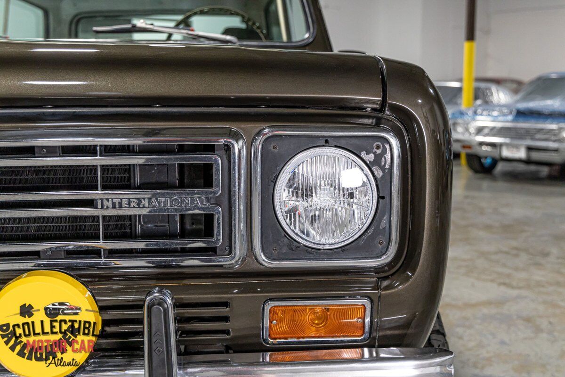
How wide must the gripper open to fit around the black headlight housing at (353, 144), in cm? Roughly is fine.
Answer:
26 cm wide.
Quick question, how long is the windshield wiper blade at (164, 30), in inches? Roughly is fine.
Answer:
Around 14 in, longest side.
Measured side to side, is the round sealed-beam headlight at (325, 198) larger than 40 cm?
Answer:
No
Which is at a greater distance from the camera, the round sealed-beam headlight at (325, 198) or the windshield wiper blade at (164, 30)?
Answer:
My answer is the windshield wiper blade.
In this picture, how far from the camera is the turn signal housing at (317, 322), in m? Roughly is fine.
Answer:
I'd say 1.48 m.
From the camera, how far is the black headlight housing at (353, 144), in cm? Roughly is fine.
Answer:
About 144 cm from the camera.
